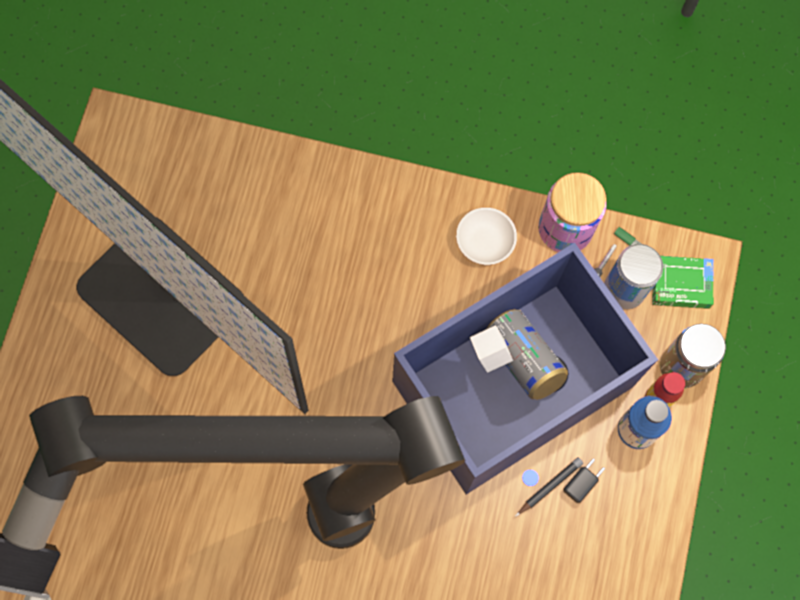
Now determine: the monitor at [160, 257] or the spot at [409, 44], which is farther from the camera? The spot at [409, 44].
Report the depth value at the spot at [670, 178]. Roughly 2.72 m.
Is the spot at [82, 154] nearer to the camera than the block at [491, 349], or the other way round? The spot at [82, 154].
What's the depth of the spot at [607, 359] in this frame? Roughly 1.87 m.
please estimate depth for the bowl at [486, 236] Roughly 1.93 m.
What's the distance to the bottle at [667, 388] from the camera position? Roughly 1.76 m.
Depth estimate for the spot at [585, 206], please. Roughly 1.81 m.
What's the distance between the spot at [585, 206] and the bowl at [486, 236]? Roughly 0.18 m.
